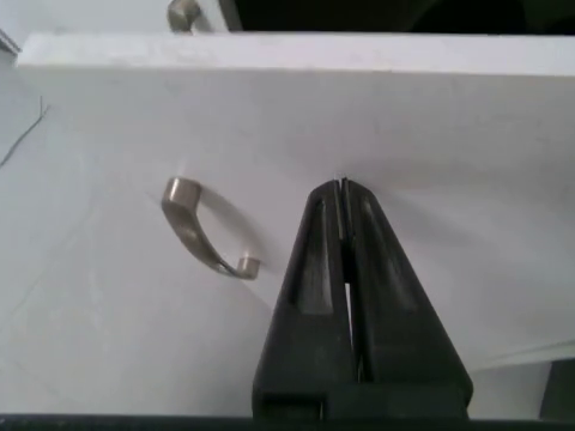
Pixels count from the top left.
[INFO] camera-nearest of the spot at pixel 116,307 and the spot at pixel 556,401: the spot at pixel 556,401
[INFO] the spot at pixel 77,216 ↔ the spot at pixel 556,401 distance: 124.5 cm
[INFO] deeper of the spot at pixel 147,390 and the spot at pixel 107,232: the spot at pixel 107,232
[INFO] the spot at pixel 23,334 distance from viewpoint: 105.0 cm
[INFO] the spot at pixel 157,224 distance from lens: 108.9 cm
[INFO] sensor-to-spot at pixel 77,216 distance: 114.9 cm
